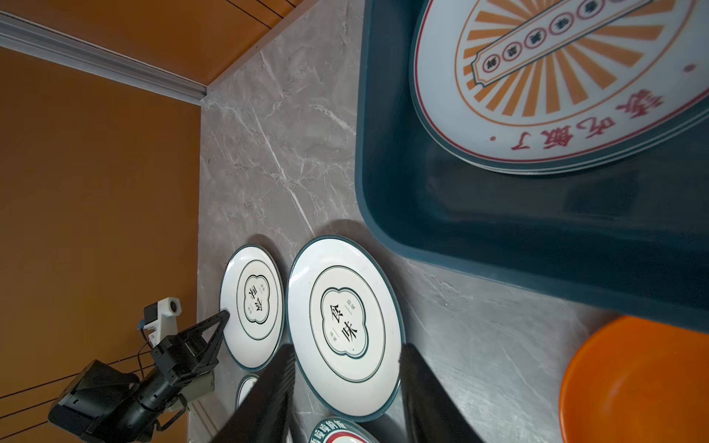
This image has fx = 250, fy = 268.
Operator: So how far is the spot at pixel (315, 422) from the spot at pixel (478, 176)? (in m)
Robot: 0.34 m
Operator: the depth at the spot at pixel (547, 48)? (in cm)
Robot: 15 cm
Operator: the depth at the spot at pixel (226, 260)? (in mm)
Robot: 516 mm
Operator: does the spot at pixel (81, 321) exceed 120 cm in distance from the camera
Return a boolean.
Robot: false
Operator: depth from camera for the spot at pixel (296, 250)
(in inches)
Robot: 14 in
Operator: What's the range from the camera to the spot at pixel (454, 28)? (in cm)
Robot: 19 cm
